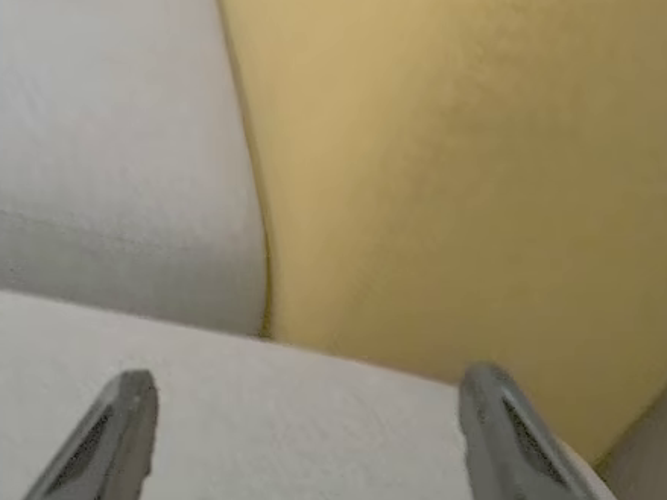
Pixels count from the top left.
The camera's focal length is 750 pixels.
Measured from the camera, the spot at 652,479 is 604 mm away.
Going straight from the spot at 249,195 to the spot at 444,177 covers 205 mm.
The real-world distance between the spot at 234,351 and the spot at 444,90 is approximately 189 mm.
